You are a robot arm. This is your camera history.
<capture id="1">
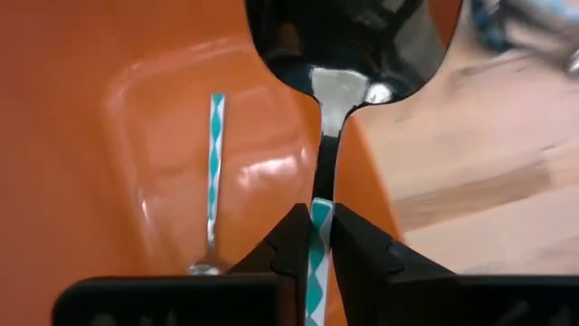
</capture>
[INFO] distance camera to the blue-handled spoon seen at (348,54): 0.098 m
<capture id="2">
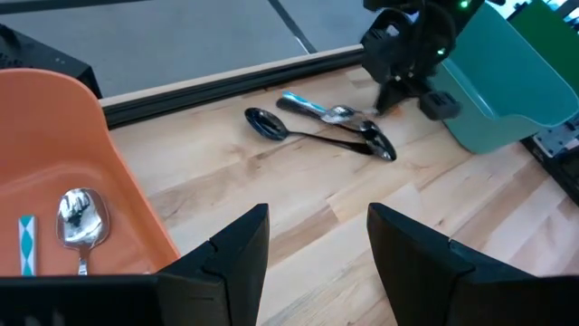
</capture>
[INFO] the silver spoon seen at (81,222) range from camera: 0.283 m
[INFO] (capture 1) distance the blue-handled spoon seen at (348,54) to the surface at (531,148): 0.272 m
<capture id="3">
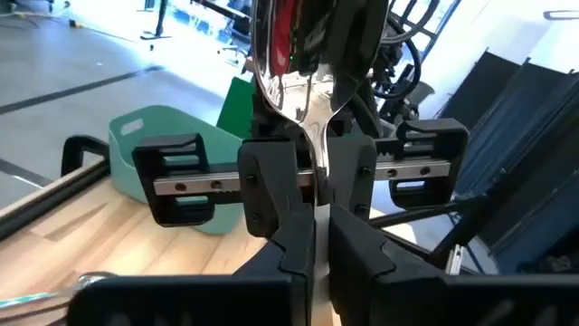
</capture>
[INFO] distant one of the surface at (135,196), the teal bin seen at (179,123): The teal bin seen at (179,123)
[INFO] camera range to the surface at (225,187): 0.170 m
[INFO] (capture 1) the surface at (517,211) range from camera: 0.264 m
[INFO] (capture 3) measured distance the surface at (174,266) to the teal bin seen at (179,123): 0.303 m
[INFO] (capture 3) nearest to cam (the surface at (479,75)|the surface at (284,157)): The surface at (284,157)
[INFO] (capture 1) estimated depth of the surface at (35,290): 0.133 m
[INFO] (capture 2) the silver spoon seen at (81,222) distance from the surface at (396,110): 0.482 m
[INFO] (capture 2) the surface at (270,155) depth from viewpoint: 0.394 m
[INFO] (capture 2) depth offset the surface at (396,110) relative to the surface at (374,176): 0.085 m
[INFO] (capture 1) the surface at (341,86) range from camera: 0.099 m
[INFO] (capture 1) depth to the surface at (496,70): 0.281 m
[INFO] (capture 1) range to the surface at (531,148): 0.274 m
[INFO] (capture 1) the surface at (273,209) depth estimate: 0.238 m
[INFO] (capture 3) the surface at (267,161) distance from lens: 0.147 m
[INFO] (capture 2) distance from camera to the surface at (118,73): 1.349 m
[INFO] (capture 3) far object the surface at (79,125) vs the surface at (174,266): The surface at (79,125)
